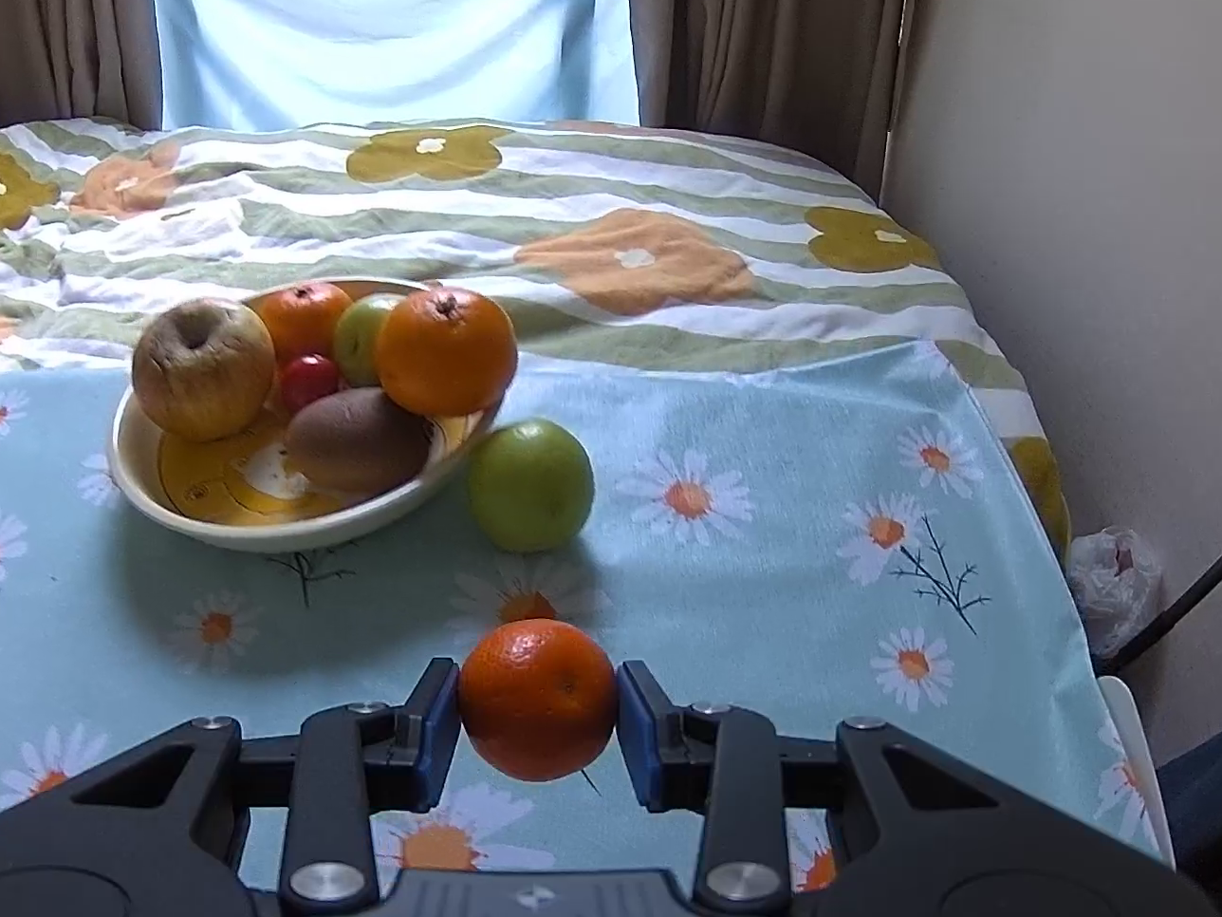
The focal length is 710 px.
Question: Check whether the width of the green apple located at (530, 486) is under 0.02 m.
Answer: nope

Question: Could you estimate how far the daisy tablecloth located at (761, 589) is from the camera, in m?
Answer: 0.288

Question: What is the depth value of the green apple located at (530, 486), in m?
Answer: 0.274

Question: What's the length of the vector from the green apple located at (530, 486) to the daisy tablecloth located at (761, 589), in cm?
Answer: 10.8

